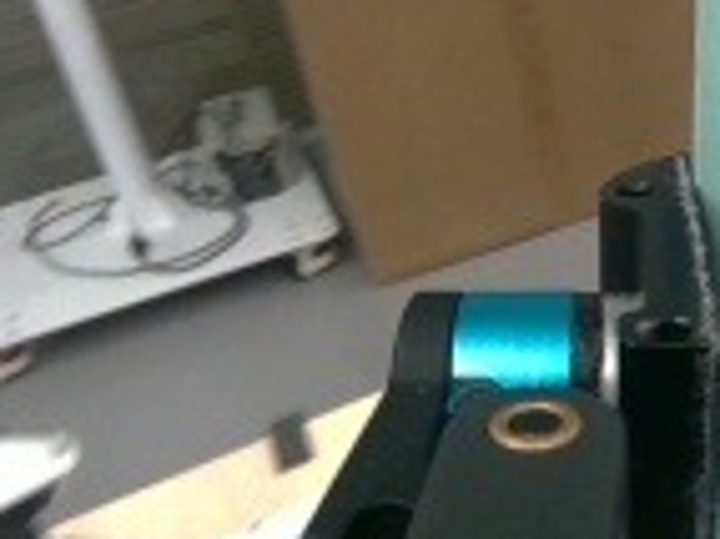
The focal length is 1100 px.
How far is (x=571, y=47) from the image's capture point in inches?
77.76

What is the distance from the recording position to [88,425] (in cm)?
193.4

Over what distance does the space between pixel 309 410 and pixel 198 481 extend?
113.4 cm

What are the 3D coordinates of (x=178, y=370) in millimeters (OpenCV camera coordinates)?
(-293, 169, 1996)

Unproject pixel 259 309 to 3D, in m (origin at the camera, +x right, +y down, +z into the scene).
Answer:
(-0.170, 0.071, 2.101)

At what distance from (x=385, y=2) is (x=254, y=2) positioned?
0.63 metres

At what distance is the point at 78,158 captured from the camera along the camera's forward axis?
2.58m

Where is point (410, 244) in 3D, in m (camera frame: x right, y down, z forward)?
(0.102, -0.048, 2.083)

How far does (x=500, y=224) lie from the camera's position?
2096 millimetres

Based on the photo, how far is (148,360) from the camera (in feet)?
6.75

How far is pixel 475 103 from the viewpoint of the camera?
198.5 cm

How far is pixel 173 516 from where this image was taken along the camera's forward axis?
63.4 centimetres

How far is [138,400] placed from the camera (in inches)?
77.10

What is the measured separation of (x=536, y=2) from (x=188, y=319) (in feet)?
2.84

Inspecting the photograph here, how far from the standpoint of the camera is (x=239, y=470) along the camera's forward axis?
65.3 cm
